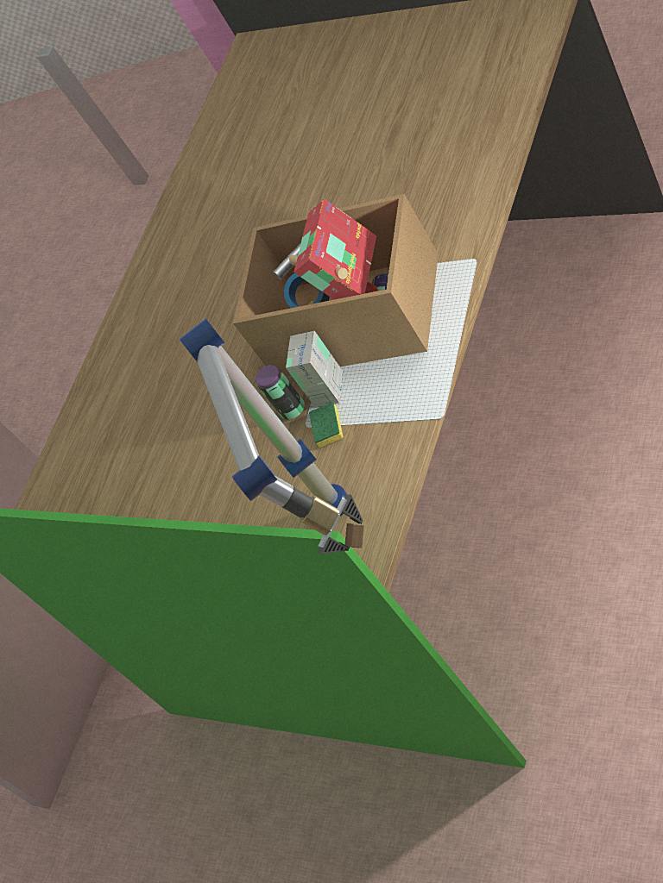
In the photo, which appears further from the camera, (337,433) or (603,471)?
(603,471)

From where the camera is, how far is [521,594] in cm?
399.3

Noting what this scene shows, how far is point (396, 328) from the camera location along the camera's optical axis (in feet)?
10.872

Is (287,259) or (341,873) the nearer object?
(287,259)

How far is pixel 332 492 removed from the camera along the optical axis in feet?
10.428

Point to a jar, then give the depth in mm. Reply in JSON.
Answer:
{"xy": [280, 391], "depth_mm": 3356}

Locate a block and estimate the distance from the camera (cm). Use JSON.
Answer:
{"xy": [354, 535], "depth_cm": 271.1}

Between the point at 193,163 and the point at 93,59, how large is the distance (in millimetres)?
2437

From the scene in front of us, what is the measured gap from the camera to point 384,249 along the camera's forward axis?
352.9cm

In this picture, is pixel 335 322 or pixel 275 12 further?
pixel 275 12

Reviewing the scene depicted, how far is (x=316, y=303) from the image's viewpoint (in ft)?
11.229

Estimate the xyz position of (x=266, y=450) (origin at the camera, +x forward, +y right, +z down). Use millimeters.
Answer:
(3416, -153, 21)

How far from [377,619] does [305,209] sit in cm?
123.9

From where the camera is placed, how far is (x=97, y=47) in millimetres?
6297

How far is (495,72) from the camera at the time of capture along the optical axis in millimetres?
3831

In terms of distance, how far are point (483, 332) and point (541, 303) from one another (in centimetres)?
20.4

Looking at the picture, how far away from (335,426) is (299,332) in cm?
23.9

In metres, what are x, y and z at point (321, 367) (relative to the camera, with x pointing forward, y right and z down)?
(3.334, -0.023, -0.170)

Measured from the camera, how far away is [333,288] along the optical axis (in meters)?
3.281
